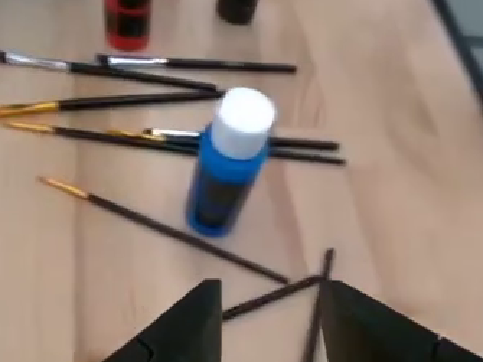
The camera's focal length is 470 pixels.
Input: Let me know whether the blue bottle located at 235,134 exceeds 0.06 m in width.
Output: no
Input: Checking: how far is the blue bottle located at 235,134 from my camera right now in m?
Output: 0.203 m.
